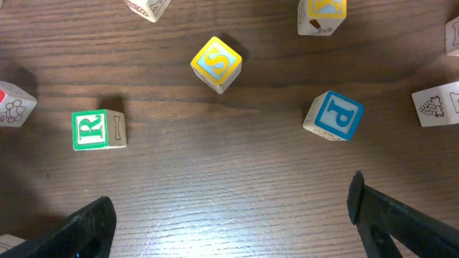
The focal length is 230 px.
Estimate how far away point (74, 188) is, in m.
0.206
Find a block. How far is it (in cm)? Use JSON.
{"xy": [217, 61], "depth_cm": 18.0}
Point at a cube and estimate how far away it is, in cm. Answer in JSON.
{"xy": [97, 125], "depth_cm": 17.9}
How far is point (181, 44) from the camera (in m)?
0.213
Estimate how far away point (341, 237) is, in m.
0.197
